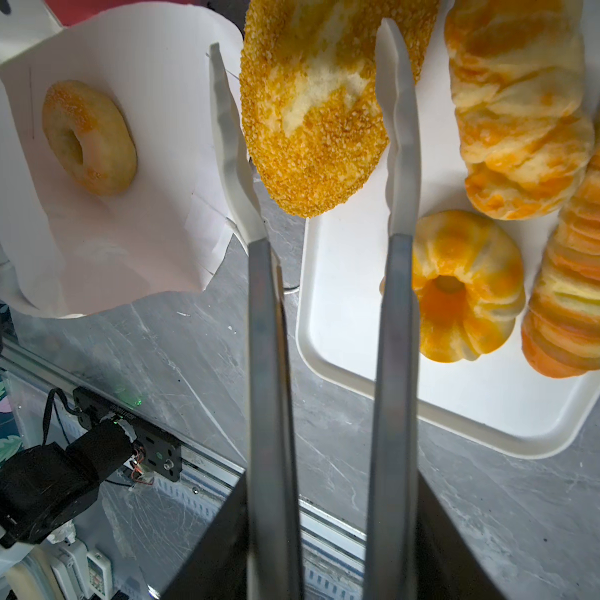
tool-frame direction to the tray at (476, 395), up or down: down
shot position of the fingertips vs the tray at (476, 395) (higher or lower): lower
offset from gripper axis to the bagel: 20 cm to the left, 7 cm up
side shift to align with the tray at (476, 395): 12 cm to the right
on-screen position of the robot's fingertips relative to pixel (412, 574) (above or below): above
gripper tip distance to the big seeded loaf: 16 cm
